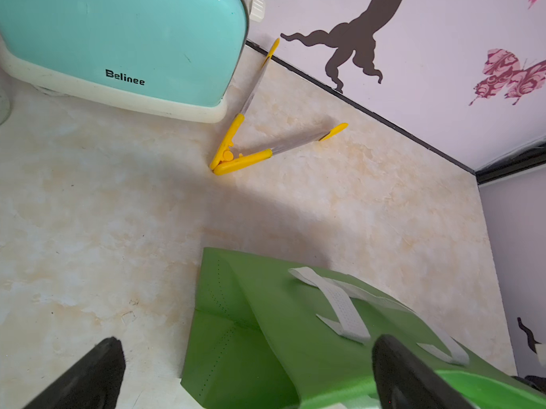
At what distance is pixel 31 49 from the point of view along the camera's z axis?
260mm

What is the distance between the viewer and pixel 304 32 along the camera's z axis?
540mm

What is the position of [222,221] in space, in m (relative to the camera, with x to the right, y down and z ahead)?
(-0.074, 0.023, 0.375)

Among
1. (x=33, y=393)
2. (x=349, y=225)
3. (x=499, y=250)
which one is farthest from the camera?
(x=499, y=250)

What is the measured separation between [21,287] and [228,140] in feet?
0.95

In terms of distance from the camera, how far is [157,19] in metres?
0.25

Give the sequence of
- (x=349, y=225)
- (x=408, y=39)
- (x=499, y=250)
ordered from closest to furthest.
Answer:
(x=349, y=225) < (x=408, y=39) < (x=499, y=250)

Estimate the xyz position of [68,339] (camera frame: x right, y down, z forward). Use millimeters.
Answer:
(-211, 130, 251)

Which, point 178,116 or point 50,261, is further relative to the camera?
point 178,116

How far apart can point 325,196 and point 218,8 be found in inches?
12.66

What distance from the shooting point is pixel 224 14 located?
26.2 centimetres

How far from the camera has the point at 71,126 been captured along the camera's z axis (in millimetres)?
308

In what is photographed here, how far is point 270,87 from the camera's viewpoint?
19.69 inches

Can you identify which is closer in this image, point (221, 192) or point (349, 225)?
point (221, 192)

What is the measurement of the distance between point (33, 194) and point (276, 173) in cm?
32.9

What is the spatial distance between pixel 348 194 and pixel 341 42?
29.3cm

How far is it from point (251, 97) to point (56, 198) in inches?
12.05

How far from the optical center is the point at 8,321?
0.23 metres

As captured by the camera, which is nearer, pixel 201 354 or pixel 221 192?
pixel 201 354

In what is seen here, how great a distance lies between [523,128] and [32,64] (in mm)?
1025

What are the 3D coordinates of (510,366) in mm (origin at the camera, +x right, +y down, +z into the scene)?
(486, 317, 609)

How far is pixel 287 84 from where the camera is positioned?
0.52 meters

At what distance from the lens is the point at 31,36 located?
0.813 feet
